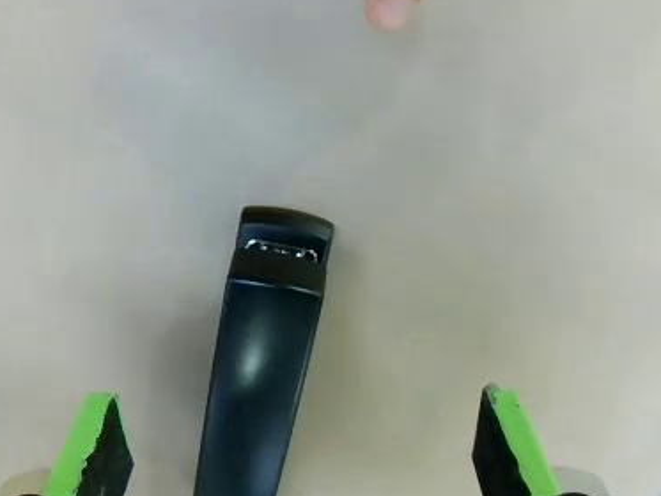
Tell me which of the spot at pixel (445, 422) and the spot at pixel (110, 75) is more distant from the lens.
the spot at pixel (445, 422)
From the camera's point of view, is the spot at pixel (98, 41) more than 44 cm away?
no
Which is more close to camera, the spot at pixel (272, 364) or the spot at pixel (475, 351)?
the spot at pixel (272, 364)
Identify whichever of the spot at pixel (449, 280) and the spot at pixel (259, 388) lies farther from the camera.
the spot at pixel (449, 280)
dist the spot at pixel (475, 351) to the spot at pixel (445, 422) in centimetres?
3.1 cm
